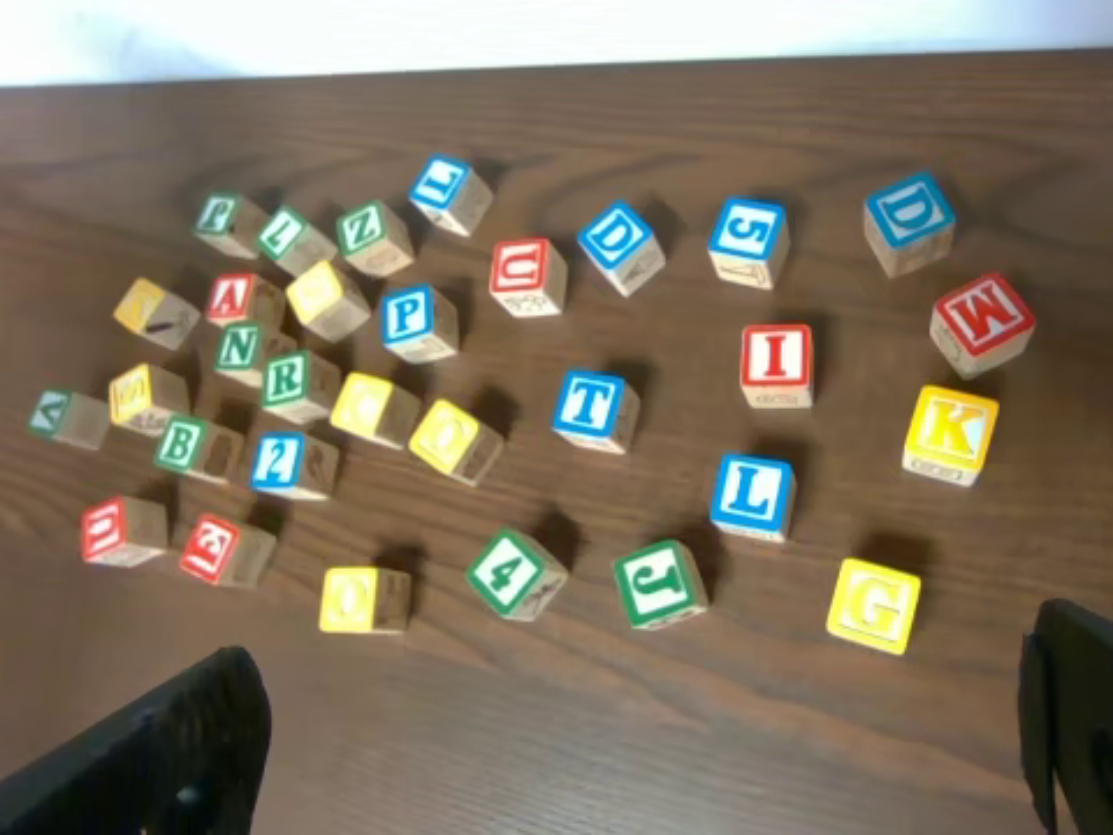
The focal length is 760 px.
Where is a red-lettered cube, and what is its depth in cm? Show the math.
Pixel: (126, 525)
Edges: (125, 497), (125, 567)
Span in pixels = 567 − 497 = 70 px
Physical span ≈ 4.2 cm
Depth = focal length × physical span / span in pixels = 760 × 4.2 / 70 = 45.6 cm
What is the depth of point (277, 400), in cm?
41.4
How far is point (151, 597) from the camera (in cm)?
43.7
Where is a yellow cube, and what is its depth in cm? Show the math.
Pixel: (873, 611)
Edges: (835, 595), (913, 617)
Span in pixels = √((913 − 835)² + (617 − 595)²) = 81 px
Physical span ≈ 3.0 cm
Depth = focal length × physical span / span in pixels = 760 × 3.0 / 81 = 28.1 cm
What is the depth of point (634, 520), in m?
0.363
